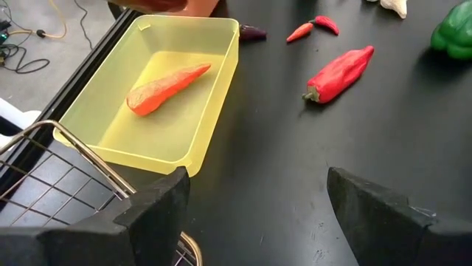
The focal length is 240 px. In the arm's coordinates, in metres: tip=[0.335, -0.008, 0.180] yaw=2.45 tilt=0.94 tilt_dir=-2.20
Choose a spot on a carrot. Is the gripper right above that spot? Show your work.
Carrot: at (146, 97)
Spot straight below the gripper: (262, 245)
Error right in the image ≈ -0.162 m
Error up in the image ≈ 0.201 m
Image right, in the arm's axes = (cos(yaw), sin(yaw)) = (cos(2.45), sin(2.45)) = (-0.770, 0.638)
Image up, in the arm's axes = (-sin(yaw), cos(yaw)) = (-0.638, -0.770)
Move = error right × image right + error up × image up = -0.162 × (-0.770, 0.638) + 0.201 × (-0.638, -0.770) = (-0.003, -0.258) m
New position = tip + move = (0.335, -0.008) + (-0.003, -0.258) = (0.332, -0.266) m
Length of the move = √((-0.003)² + (-0.258)²) = 0.258 m
Lined up (within 0.02 m)? 0.258 ≥ 0.02, so no
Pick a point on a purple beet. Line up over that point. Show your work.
Purple beet: at (251, 33)
Spot straight below the gripper: (262, 245)
Error right in the image ≈ 0.000 m
Error up in the image ≈ 0.350 m
Image right, in the arm's axes = (cos(yaw), sin(yaw)) = (cos(2.45), sin(2.45)) = (-0.770, 0.638)
Image up, in the arm's axes = (-sin(yaw), cos(yaw)) = (-0.638, -0.770)
Move = error right × image right + error up × image up = 0.000 × (-0.770, 0.638) + 0.350 × (-0.638, -0.770) = (-0.223, -0.269) m
New position = tip + move = (0.335, -0.008) + (-0.223, -0.269) = (0.112, -0.277) m
Length of the move = √((-0.223)² + (-0.269)²) = 0.349 m
Lined up already (within 0.02 m)? 0.349 ≥ 0.02, so no
